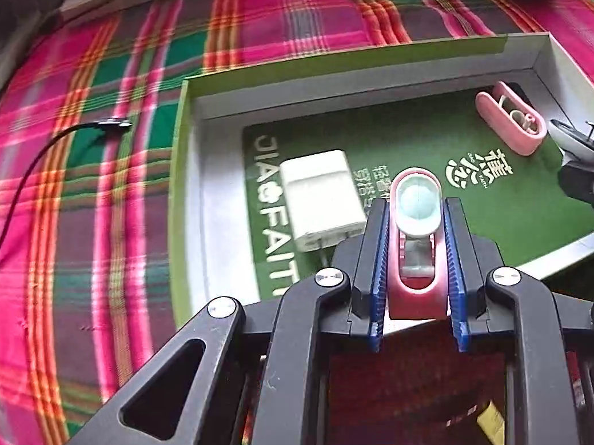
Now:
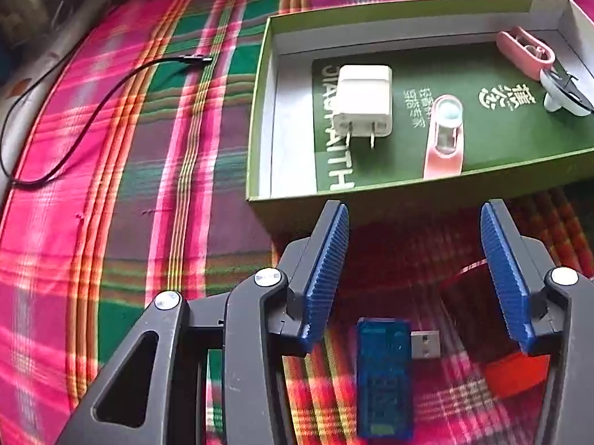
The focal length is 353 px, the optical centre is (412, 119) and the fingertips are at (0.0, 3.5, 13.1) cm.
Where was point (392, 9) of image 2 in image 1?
[336, 61]
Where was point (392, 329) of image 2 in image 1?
out of view
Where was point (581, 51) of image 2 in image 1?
[561, 98]
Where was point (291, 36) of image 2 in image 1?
[217, 99]
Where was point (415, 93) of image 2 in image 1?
[369, 173]
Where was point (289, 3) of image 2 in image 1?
[217, 42]
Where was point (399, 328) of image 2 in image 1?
out of view
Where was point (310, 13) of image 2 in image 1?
[238, 67]
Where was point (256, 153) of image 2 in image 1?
[183, 265]
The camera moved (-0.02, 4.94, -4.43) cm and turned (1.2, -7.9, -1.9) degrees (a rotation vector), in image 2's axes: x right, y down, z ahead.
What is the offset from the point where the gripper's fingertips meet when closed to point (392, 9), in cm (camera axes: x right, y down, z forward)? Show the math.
Same point in image 1: (336, 61)
Lens distortion: small
Corrected for the turn = (336, 61) rotated by (-1.2, 7.9, 1.9) degrees = (388, 68)
Parallax in y = 68 - 9 = 59 px
Pixels from centre = 68 - 119 = -51 px
Depth = (focal length · move down - pixels from centre · move ahead) / parallax = (353 · 4.94 - (-51) · (-4.43)) / 59 = (1743.82 - 225.93) / 59 = 1517.89 / 59 = 25.7 cm
Right of the camera ≈ -1.5 cm
Down from the camera ≈ -8.2 cm
Offset = (right, down, depth) - fingertips = (-1.5, -8.2, 25.7) - (0.0, 3.5, 13.1) = (-1.5, -11.7, 12.6) cm
If I closed now, would that point be between the fingertips? no
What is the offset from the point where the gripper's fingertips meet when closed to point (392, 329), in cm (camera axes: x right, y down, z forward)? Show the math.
Same point in image 1: out of view, so can't triangulate
Depth by eye ≈ 12.4 cm
Right of the camera ≈ -0.8 cm
Down from the camera ≈ 8.5 cm
Offset = (right, down, depth) - fingertips = (-0.8, 8.5, 12.4) - (0.0, 3.5, 13.1) = (-0.8, 5.0, -0.7) cm
If I closed now, would that point be between the fingertips? no
